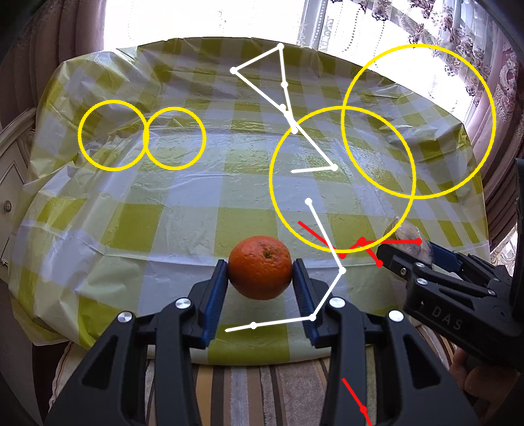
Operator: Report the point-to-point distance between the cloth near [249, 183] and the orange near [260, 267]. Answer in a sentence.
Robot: I get 0.136 meters.
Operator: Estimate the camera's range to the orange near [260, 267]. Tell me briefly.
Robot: 0.108 meters or so.
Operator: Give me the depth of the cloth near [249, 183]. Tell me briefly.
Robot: About 0.227 meters.
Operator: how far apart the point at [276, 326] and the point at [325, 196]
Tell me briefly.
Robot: roughly 0.157 meters
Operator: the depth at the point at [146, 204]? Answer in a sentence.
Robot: It's roughly 0.187 meters from the lens.
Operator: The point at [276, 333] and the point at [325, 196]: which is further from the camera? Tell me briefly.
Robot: Looks like the point at [325, 196].
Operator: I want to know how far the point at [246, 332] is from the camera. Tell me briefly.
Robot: 0.126 meters from the camera.
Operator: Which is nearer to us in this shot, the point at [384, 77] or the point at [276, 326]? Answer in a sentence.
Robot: The point at [276, 326] is nearer the lens.
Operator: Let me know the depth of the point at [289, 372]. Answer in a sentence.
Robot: It's roughly 0.108 meters from the lens.
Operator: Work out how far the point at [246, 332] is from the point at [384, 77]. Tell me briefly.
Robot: Around 0.760 meters, point to point.
